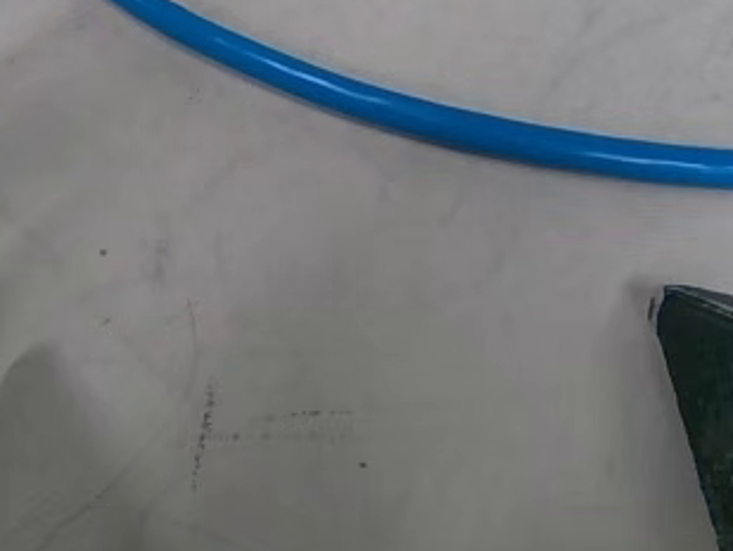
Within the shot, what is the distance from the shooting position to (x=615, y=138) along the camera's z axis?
11.6cm

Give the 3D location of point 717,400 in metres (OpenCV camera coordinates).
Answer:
(0.031, 0.011, 0.090)

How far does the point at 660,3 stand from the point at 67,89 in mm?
83

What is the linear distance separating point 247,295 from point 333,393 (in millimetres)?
16

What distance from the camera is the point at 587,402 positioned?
0.342ft

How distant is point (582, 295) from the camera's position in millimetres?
110

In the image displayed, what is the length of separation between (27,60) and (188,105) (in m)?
0.03

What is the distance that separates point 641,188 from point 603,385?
2.6 centimetres

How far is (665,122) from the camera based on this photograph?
0.402 feet

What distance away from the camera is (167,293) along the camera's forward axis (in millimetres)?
110

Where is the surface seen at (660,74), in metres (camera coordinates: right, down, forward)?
(0.038, -0.026, 0.126)

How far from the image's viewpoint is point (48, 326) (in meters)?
0.11

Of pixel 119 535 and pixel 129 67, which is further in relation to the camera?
pixel 129 67

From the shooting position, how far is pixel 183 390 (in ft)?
0.34

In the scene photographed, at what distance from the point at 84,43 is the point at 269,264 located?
4.8 cm

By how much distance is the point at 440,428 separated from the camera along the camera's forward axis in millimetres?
102

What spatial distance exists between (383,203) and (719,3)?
0.06m

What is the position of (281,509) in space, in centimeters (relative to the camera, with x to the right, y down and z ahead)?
(-0.9, 2.4, 9.8)

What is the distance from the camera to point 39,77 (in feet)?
0.42
